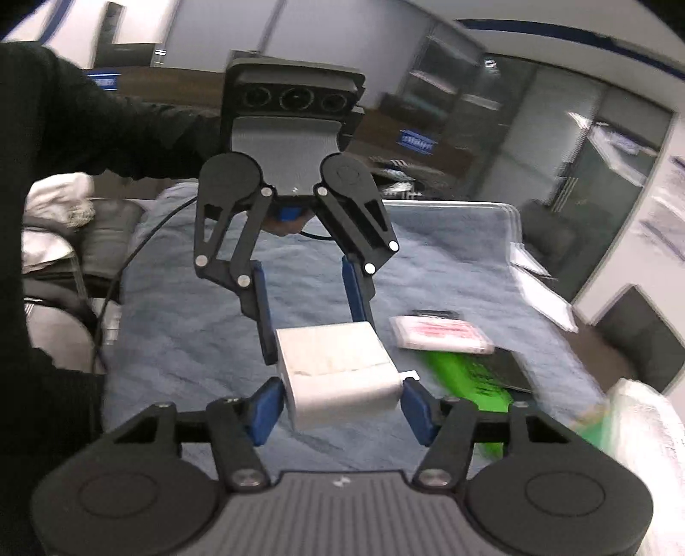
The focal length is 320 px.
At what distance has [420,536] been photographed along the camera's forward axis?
40mm

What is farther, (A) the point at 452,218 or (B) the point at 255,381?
(A) the point at 452,218

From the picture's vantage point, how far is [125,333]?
0.841ft

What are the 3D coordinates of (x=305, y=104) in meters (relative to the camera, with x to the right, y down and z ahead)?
(-0.026, -0.145, 0.191)

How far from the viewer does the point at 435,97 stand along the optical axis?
3.476 metres

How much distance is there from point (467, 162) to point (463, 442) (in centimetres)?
281.0

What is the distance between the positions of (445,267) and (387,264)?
0.153 metres

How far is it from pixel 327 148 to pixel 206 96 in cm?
200.0

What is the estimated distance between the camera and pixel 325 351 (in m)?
0.139

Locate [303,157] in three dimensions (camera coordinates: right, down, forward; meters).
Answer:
(-0.030, -0.119, 0.228)

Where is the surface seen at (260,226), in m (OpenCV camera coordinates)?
(-0.056, -0.056, 0.206)

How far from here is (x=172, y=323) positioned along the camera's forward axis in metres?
0.281

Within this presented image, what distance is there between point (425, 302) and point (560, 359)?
31.0 cm

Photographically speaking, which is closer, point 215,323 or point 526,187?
point 215,323

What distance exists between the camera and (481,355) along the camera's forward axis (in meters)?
0.377

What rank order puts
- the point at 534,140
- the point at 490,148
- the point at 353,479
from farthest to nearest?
the point at 490,148
the point at 534,140
the point at 353,479

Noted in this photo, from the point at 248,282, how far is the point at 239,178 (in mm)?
80

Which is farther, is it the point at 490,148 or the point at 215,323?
the point at 490,148

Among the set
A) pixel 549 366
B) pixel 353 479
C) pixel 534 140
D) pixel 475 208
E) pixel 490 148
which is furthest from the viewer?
pixel 490 148

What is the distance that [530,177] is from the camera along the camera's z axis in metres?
2.973

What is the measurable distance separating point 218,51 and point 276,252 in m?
3.692

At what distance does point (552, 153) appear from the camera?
8.748ft

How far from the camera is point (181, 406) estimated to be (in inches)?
8.72
